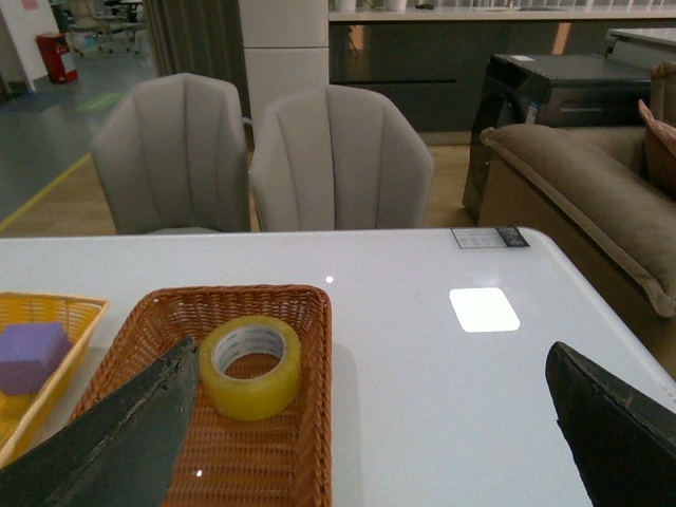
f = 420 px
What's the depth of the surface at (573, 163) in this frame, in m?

1.210

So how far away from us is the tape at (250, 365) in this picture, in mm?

518

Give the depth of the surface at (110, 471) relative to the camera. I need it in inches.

2.7

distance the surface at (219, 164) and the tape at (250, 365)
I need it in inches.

29.4

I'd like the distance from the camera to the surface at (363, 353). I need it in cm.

55.6

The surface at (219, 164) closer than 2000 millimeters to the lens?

yes

